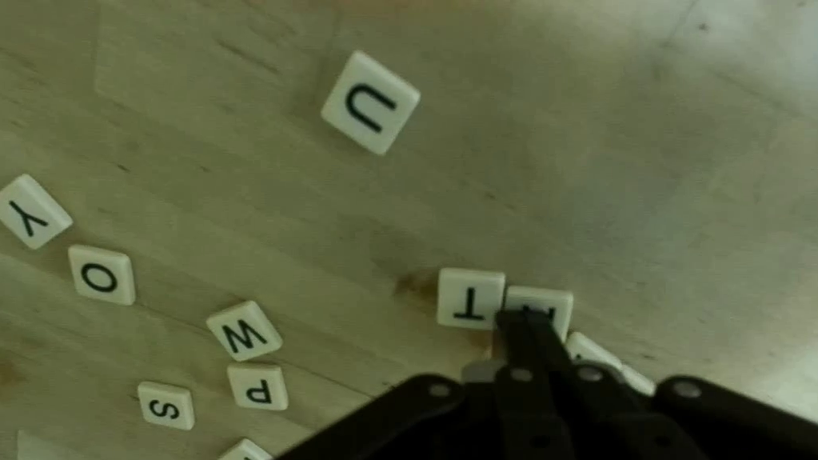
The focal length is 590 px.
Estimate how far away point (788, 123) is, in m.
0.134
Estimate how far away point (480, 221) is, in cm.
16.0
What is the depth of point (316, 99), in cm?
14.8
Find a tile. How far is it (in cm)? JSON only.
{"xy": [370, 105], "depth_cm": 14.2}
